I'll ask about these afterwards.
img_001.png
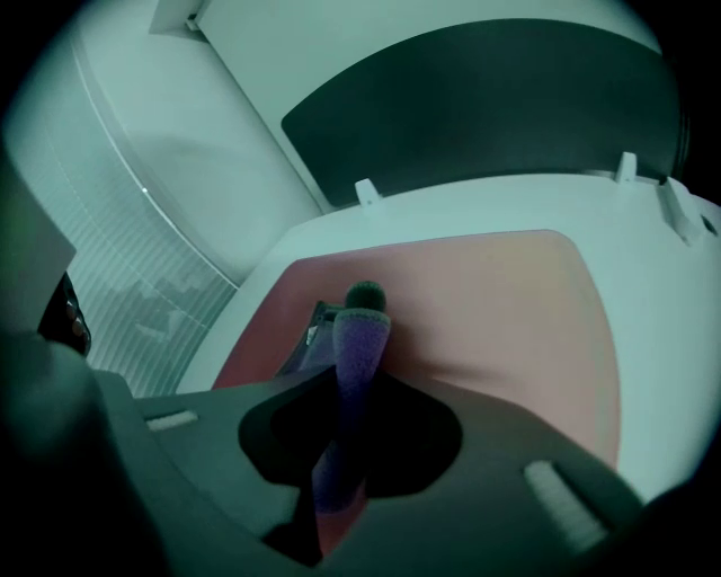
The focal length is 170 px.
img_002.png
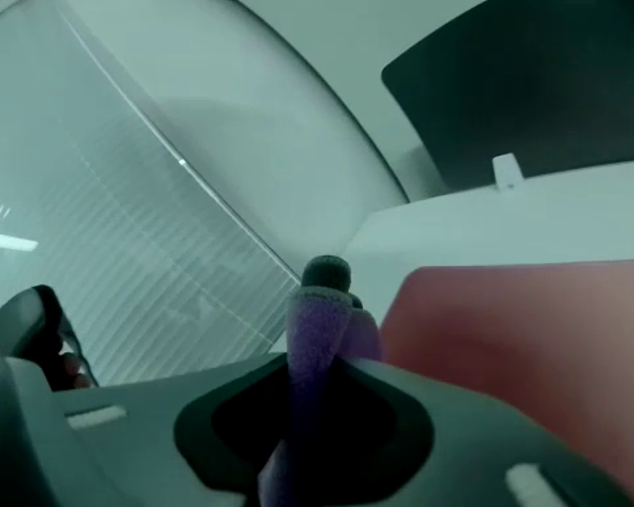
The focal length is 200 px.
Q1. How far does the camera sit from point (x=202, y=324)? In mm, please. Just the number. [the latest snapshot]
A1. 361

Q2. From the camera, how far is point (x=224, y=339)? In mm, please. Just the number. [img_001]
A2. 291

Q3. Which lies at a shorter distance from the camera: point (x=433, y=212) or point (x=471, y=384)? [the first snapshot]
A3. point (x=471, y=384)

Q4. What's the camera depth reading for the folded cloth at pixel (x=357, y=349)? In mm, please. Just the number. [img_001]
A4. 91

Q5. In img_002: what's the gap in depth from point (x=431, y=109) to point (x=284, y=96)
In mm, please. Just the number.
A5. 205

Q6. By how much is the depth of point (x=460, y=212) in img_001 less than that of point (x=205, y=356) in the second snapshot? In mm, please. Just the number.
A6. 137

